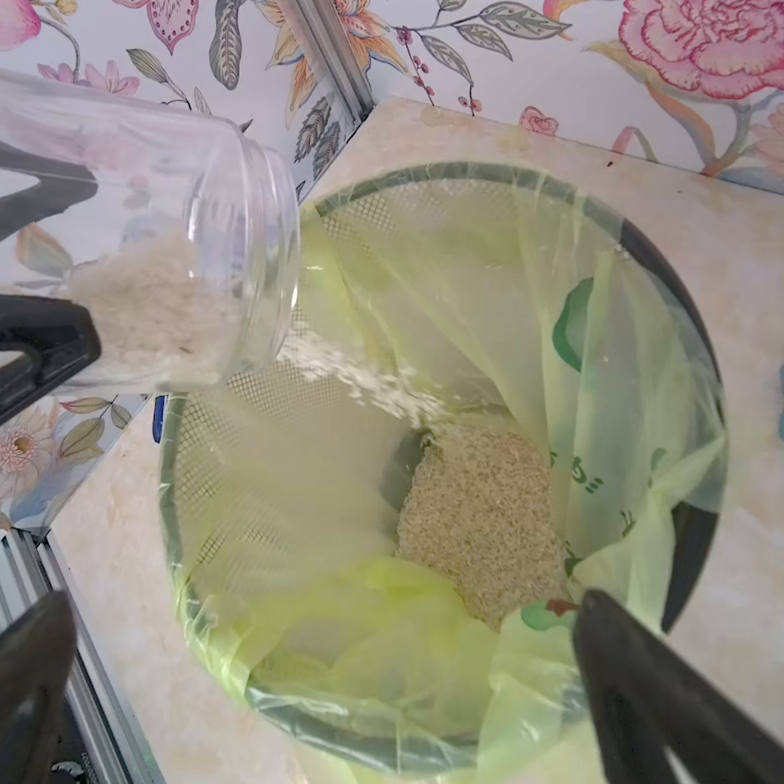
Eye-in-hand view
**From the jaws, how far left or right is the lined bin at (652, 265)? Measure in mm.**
Estimate: 117 mm right.

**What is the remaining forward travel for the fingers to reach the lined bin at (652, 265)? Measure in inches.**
About 4.4 in along the axis.

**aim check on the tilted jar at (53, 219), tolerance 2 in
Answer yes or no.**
no

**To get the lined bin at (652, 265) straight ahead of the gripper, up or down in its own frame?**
Move the gripper up.

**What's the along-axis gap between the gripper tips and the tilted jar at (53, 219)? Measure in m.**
0.051 m ahead.

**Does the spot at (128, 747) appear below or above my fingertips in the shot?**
In the shot, the spot at (128, 747) is below the fingertips.

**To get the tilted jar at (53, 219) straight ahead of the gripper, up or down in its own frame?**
It's up.

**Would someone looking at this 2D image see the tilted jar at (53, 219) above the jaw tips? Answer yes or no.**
Yes.

